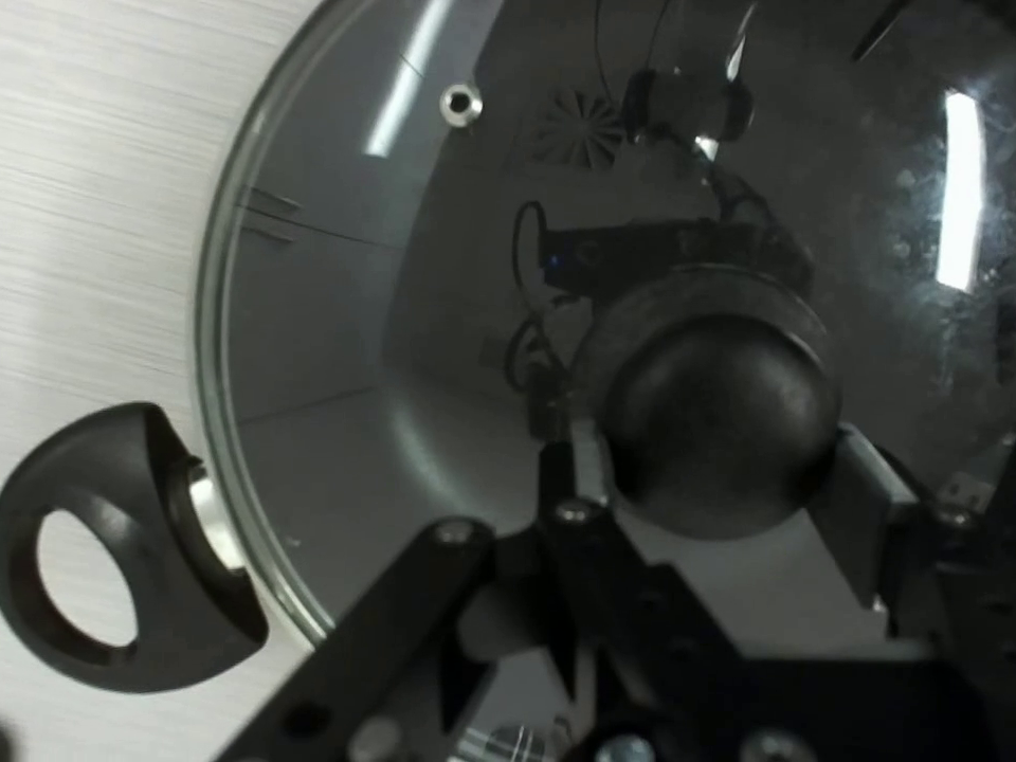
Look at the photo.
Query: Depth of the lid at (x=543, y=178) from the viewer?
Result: 8.1 inches.
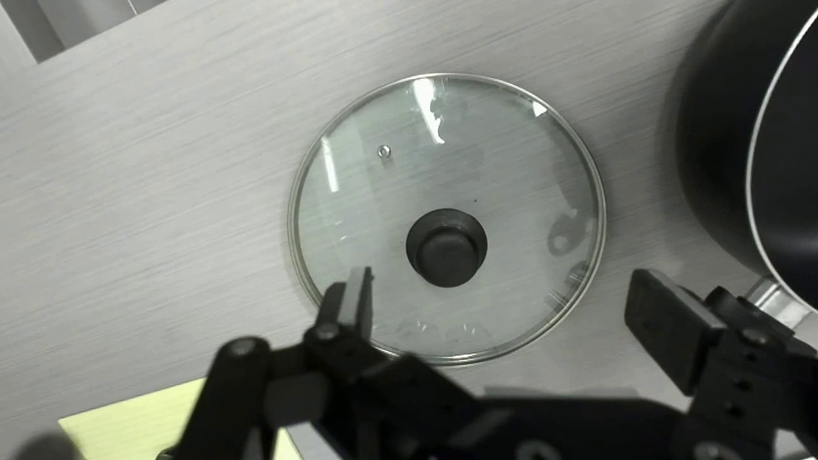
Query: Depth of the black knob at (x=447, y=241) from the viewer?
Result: 12.4 inches.
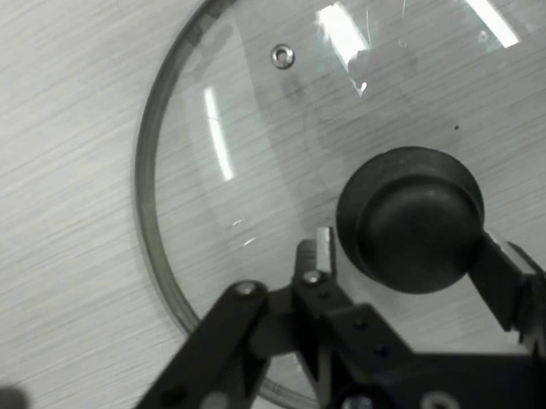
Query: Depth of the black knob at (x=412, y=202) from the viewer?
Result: 5.8 inches.
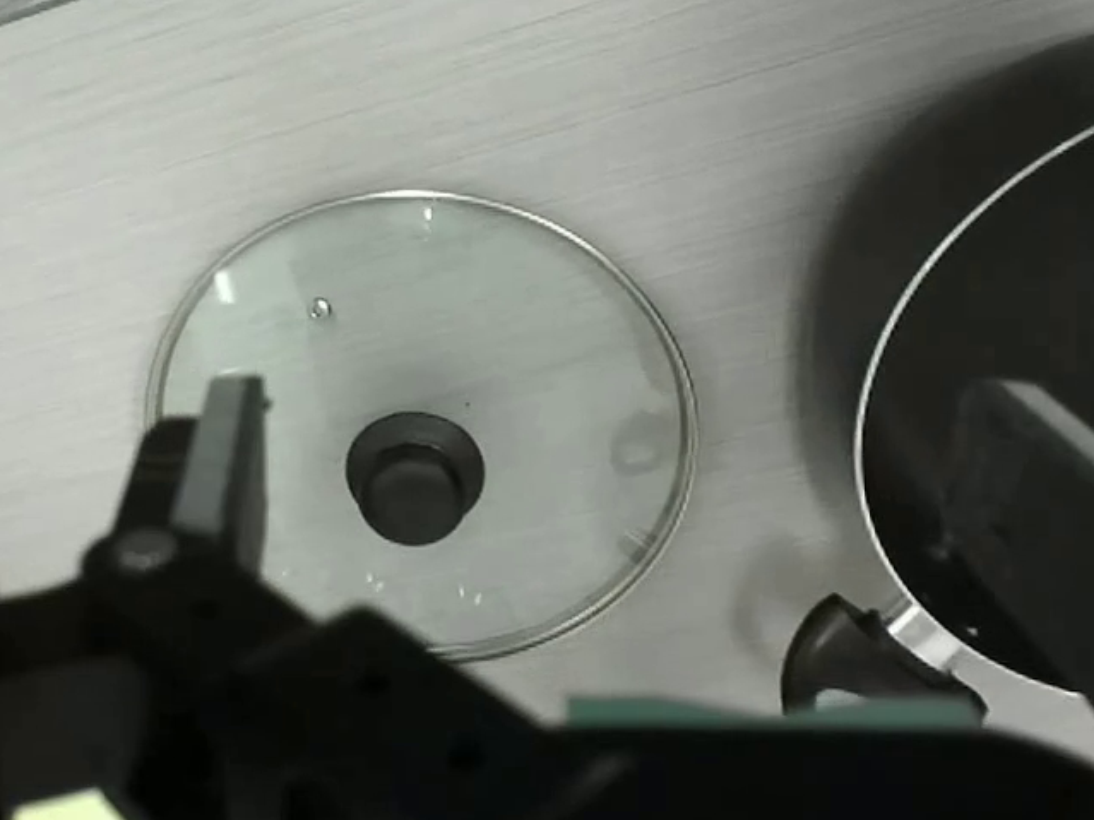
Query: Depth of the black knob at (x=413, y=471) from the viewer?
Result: 20.2 inches.
